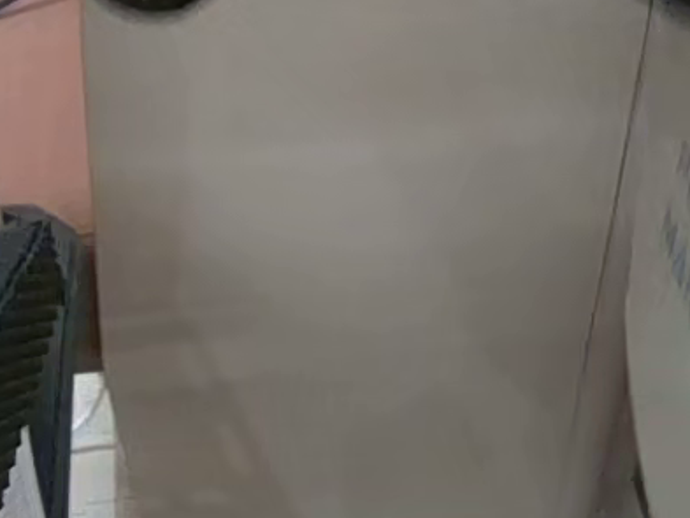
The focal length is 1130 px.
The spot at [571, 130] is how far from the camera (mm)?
785 mm

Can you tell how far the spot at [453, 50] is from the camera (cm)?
72.8 cm

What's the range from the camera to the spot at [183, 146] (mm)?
751 mm

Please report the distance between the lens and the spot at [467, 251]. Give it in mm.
846 mm

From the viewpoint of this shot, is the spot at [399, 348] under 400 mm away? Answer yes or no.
no

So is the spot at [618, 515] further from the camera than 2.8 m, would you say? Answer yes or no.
no

